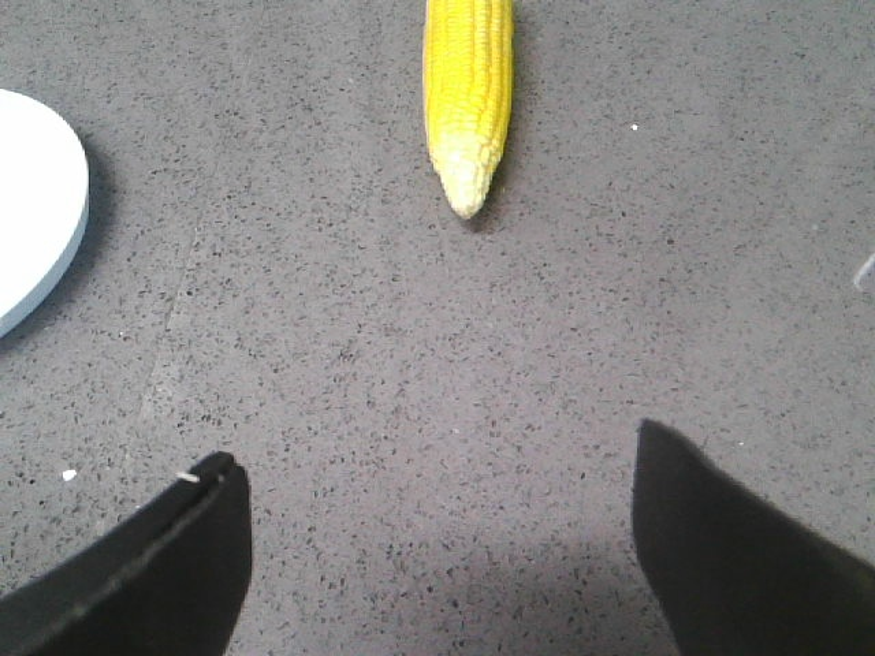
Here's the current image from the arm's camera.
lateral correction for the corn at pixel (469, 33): right
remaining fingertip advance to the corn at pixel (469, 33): 28 centimetres
